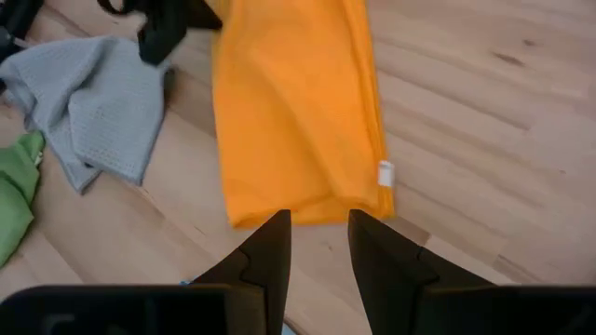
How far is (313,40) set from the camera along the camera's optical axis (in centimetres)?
32.0

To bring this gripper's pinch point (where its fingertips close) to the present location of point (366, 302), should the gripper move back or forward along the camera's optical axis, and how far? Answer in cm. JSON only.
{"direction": "back", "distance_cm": 2.1}

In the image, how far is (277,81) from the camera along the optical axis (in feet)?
1.07

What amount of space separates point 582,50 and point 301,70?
240 millimetres

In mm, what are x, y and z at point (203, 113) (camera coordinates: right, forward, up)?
(-112, 367, 70)

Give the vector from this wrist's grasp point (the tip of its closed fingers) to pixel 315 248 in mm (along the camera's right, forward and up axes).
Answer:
(9, 181, -57)

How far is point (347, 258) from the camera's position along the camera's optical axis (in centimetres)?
27.8

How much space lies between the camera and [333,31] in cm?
31.1

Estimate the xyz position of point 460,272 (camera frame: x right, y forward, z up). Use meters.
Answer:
(0.035, 0.063, -0.022)

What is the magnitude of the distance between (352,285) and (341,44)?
236 mm

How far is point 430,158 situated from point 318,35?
17.2 centimetres

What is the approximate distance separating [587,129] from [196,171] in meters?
0.37

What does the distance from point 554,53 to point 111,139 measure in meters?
0.49

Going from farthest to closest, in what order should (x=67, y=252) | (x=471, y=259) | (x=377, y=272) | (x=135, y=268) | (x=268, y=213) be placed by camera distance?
(x=67, y=252)
(x=135, y=268)
(x=268, y=213)
(x=471, y=259)
(x=377, y=272)

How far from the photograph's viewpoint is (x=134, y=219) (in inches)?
14.85

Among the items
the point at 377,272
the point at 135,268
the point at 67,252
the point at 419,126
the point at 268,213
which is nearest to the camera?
the point at 377,272

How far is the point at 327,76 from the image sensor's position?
30.7 centimetres

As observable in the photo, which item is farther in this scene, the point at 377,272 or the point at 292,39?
the point at 292,39

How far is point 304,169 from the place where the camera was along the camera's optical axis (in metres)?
0.30

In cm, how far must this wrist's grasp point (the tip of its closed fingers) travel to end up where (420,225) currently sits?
18.4

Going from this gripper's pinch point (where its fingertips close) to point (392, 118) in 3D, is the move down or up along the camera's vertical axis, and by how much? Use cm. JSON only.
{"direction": "up", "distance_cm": 6.8}

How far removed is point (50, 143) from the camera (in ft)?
1.40

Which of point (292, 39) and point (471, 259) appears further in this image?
point (292, 39)

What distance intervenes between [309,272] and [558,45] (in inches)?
11.50

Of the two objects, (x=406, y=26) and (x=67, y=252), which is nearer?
(x=406, y=26)

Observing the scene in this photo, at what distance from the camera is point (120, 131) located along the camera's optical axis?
1.300 ft

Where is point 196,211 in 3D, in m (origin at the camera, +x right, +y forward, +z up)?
(-0.113, 0.346, -0.048)
